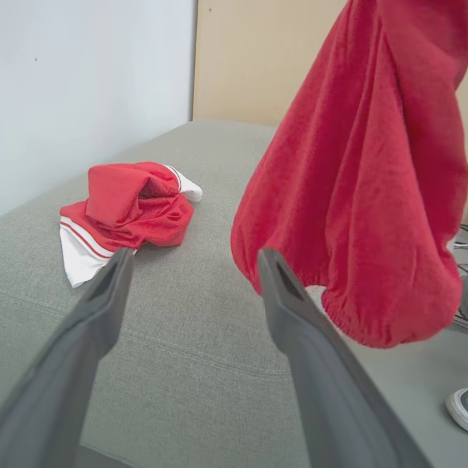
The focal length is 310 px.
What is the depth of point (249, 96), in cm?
129.3
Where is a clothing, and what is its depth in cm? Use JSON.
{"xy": [136, 210], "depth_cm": 38.2}
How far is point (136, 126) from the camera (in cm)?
105.2
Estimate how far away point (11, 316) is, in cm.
37.0
